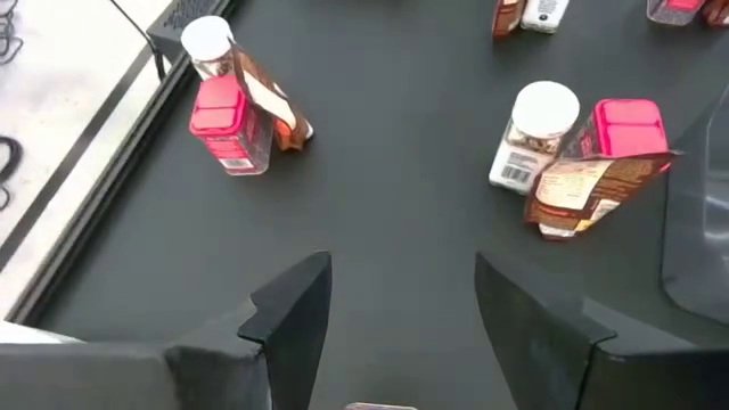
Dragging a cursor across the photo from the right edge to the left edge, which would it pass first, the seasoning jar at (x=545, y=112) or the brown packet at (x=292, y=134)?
the seasoning jar
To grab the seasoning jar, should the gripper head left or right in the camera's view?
right
